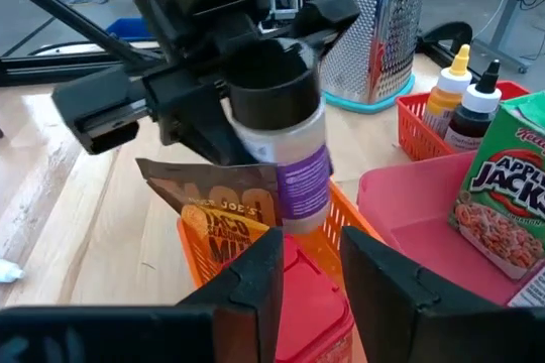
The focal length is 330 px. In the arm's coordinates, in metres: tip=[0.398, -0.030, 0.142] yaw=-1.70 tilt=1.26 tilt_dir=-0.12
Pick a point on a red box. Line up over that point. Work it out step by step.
Red box: pixel (308, 293)
Spot straight below the gripper: (307, 327)
Gap right in the picture ≈ 0.002 m
Gap up in the picture ≈ 0.016 m
Picture right, in the arm's axes = (cos(yaw), sin(yaw)) = (cos(-1.70), sin(-1.70)) = (-0.129, -0.992)
Picture up, in the arm's axes = (-sin(yaw), cos(yaw)) = (0.992, -0.129)
Move = gap right × picture right + gap up × picture up = 0.002 × (-0.129, -0.992) + 0.016 × (0.992, -0.129) = (0.016, -0.004) m
Target = tip + move = (0.398, -0.030) + (0.016, -0.004) = (0.414, -0.034) m
Length of the move = √(0.016² + (-0.004)²) = 0.016 m
Lined up to begin with (within 0.02 m)? 0.016 < 0.02, so yes
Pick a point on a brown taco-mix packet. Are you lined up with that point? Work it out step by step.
Brown taco-mix packet: pixel (222, 216)
Spot straight below the gripper: (307, 327)
Gap right in the picture ≈ -0.044 m
Gap up in the picture ≈ 0.060 m
Picture right, in the arm's axes = (cos(yaw), sin(yaw)) = (cos(-1.70), sin(-1.70)) = (-0.129, -0.992)
Picture up, in the arm's axes = (-sin(yaw), cos(yaw)) = (0.992, -0.129)
Move = gap right × picture right + gap up × picture up = -0.044 × (-0.129, -0.992) + 0.060 × (0.992, -0.129) = (0.065, 0.036) m
Target = tip + move = (0.398, -0.030) + (0.065, 0.036) = (0.463, 0.006) m
Length of the move = √(0.065² + 0.036²) = 0.074 m
Lined up (within 0.02 m)? 0.074 ≥ 0.02, so no
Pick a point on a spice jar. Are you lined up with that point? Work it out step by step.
Spice jar: pixel (280, 142)
Spot straight below the gripper: (307, 327)
Gap right in the picture ≈ -0.010 m
Gap up in the picture ≈ 0.062 m
Picture right, in the arm's axes = (cos(yaw), sin(yaw)) = (cos(-1.70), sin(-1.70)) = (-0.129, -0.992)
Picture up, in the arm's axes = (-sin(yaw), cos(yaw)) = (0.992, -0.129)
Move = gap right × picture right + gap up × picture up = -0.010 × (-0.129, -0.992) + 0.062 × (0.992, -0.129) = (0.063, 0.002) m
Target = tip + move = (0.398, -0.030) + (0.063, 0.002) = (0.461, -0.028) m
Length of the move = √(0.063² + 0.002²) = 0.063 m
Lined up (within 0.02 m)? 0.063 ≥ 0.02, so no
